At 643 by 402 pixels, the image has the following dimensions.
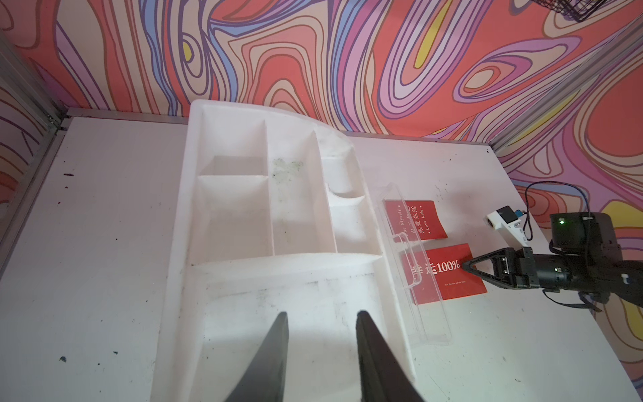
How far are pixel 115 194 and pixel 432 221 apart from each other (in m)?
0.65

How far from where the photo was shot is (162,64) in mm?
427

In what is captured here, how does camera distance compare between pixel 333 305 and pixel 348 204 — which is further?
pixel 348 204

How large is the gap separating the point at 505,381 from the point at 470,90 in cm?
62.3

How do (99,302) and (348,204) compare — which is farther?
(99,302)

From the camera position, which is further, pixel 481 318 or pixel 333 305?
pixel 481 318

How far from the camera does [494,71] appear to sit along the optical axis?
0.57m

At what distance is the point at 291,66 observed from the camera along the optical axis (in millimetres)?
475

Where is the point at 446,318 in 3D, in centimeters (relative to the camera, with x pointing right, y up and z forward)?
(24.4, -22.3, 44.3)

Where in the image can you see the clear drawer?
(413,265)

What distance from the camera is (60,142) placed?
0.41m

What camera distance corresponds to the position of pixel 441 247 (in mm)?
519

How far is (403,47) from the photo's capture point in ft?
1.58

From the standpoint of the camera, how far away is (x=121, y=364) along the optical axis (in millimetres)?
294

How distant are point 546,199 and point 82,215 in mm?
1108

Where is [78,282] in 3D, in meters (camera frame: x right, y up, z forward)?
(-0.349, -0.114, 0.321)

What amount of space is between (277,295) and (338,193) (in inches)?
4.64

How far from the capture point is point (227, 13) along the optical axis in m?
0.38
